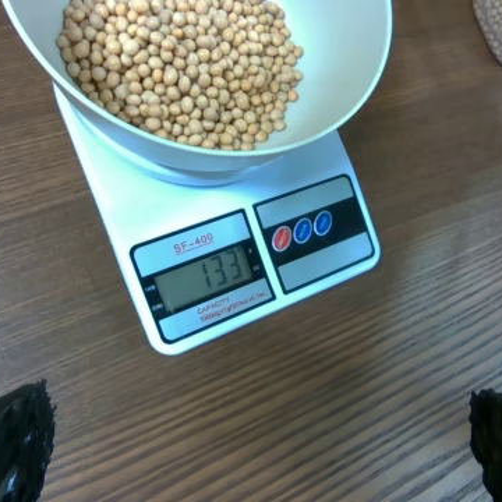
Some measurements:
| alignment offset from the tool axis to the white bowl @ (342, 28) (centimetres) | right by 3.7; up by 7.4 |
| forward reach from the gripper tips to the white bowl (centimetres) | 19.6 |
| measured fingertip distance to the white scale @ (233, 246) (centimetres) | 16.7 |
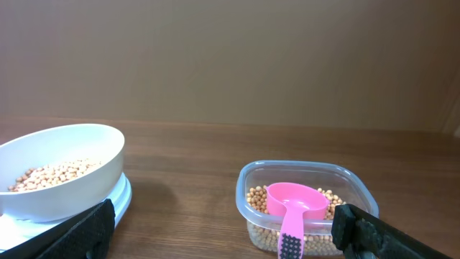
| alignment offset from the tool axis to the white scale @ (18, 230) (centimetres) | left by 24.3; down by 14.6 |
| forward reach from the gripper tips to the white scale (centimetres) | 12.1 |
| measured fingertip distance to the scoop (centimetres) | 24.6 |
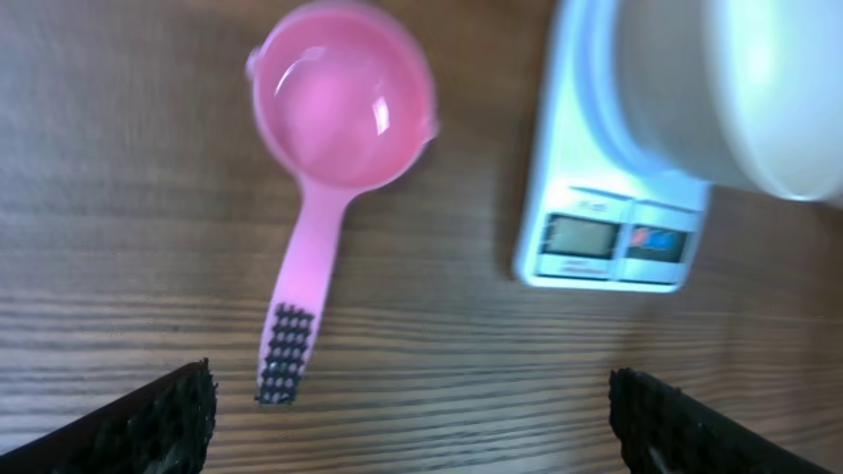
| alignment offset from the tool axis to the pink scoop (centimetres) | left by 3.6; up by 4.4 |
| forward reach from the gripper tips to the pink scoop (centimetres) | 13.6 |
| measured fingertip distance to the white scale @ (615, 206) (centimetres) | 21.3 |
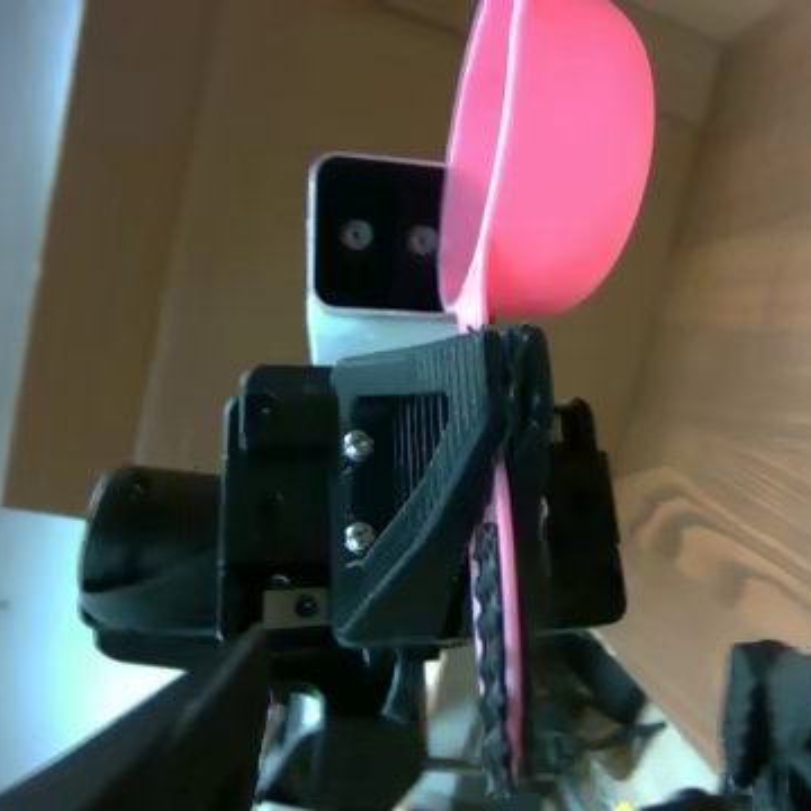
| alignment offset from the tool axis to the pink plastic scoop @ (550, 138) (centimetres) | right by 0.7; up by 6.0 |
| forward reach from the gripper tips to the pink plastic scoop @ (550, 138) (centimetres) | 6.4 |
